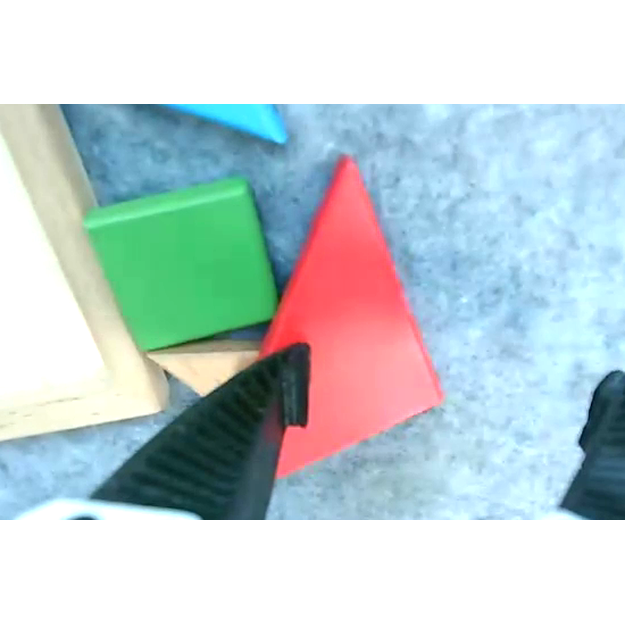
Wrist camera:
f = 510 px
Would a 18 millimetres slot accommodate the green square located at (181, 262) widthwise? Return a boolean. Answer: False
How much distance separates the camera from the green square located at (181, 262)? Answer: About 111 millimetres.
